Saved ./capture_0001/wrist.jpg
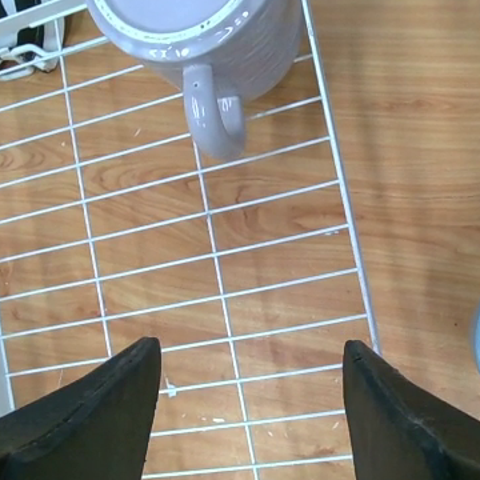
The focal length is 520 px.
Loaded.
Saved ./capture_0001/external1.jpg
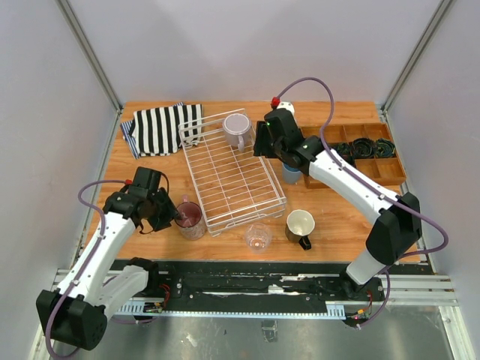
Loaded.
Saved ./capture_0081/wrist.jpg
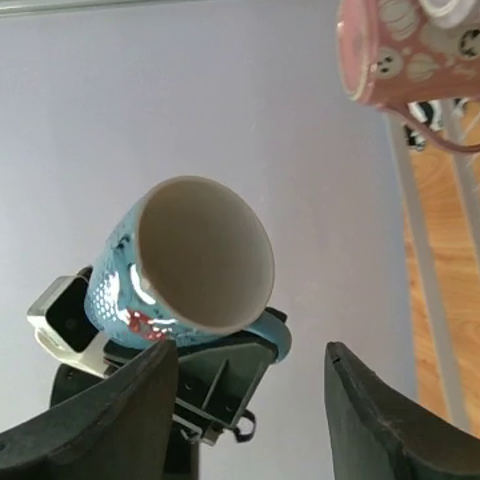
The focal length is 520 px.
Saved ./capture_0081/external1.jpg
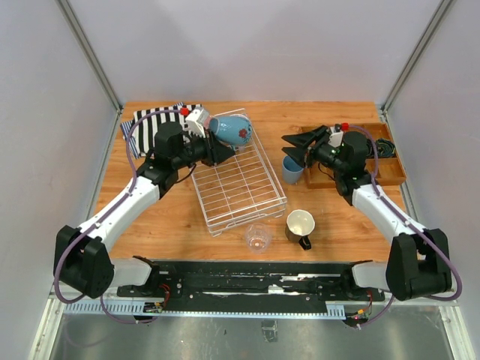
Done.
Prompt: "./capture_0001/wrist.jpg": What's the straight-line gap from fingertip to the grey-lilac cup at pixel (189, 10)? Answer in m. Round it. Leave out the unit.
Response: 0.17

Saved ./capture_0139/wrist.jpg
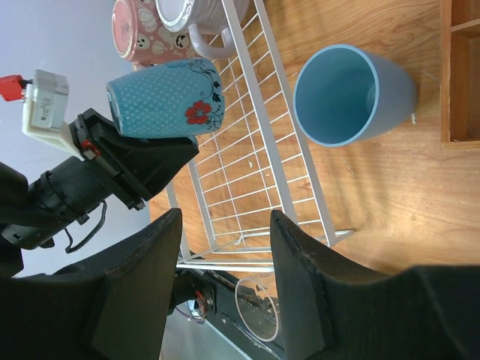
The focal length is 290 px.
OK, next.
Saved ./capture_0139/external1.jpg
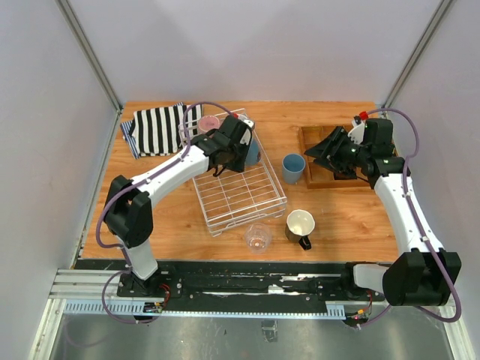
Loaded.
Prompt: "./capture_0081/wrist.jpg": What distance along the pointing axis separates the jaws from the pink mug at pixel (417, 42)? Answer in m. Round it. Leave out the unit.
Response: 0.25

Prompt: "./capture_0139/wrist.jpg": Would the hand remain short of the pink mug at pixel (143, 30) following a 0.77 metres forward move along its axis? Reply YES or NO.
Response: NO.

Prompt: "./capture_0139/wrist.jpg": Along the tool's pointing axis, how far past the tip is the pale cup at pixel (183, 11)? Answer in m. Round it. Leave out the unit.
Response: 0.28

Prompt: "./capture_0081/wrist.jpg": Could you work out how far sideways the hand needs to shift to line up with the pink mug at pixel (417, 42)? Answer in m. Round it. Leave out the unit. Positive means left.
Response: -0.10

